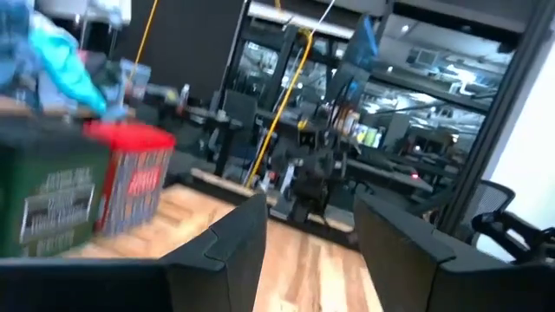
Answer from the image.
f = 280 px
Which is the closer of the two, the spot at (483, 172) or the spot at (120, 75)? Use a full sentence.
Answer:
Of the spot at (483, 172) and the spot at (120, 75), the one in front from the camera's view is the spot at (483, 172).
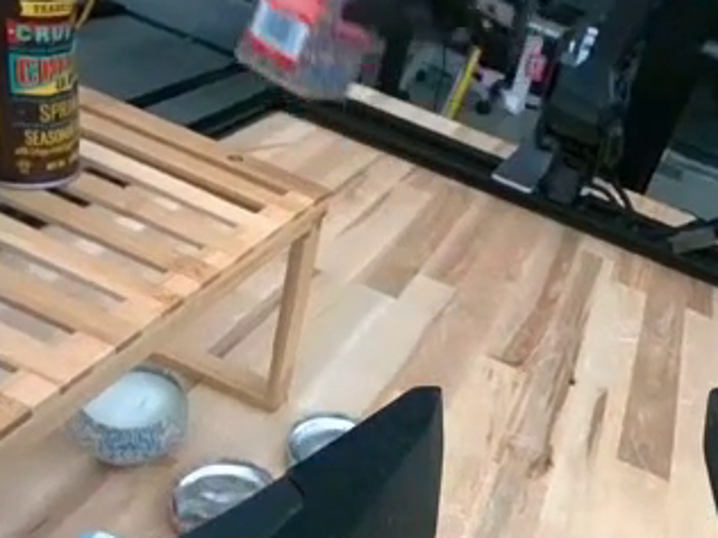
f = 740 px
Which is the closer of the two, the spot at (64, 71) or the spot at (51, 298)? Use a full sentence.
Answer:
Of the spot at (64, 71) and the spot at (51, 298), the one in front from the camera's view is the spot at (51, 298).
